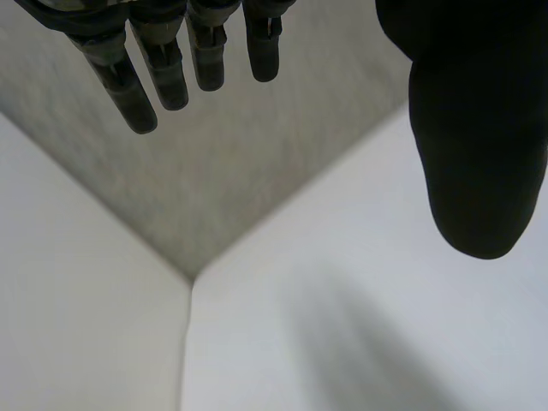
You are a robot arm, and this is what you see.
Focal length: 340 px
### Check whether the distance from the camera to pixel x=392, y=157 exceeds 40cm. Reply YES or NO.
YES

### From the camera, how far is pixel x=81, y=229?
57.7cm

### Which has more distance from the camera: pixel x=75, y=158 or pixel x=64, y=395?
Pixel x=75, y=158

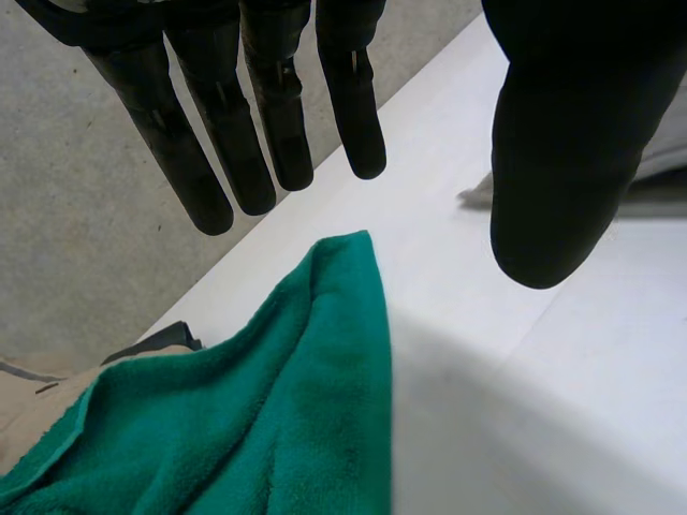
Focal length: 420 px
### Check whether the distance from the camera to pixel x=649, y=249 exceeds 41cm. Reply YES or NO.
NO

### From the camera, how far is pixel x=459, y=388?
22.1cm

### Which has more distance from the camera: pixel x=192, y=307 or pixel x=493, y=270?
Pixel x=192, y=307

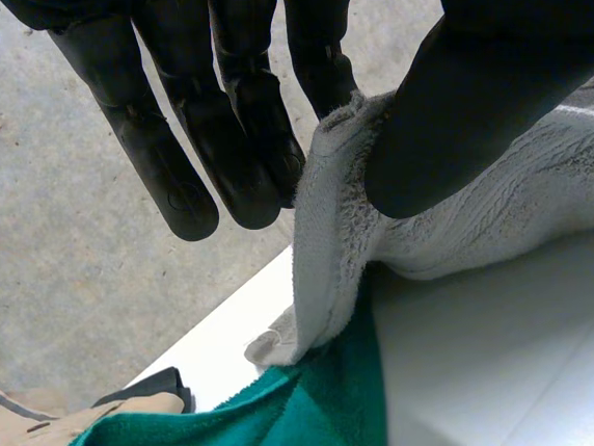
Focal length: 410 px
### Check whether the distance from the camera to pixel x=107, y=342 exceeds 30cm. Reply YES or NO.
YES

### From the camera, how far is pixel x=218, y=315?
63.6cm

